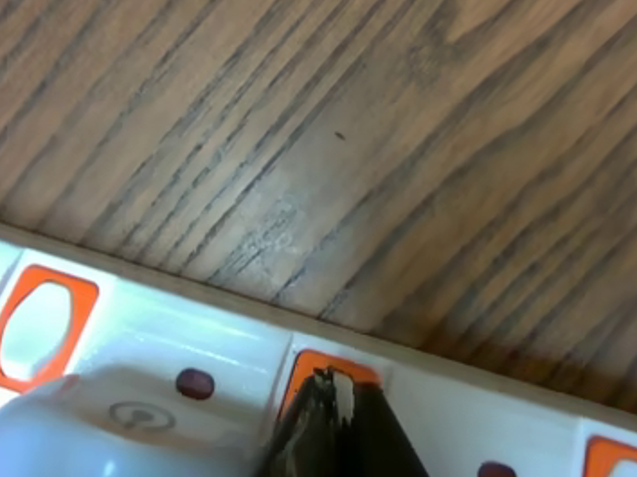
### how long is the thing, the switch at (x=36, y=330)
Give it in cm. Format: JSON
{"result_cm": 1.7}

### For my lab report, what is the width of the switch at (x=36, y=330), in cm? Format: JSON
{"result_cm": 1.1}

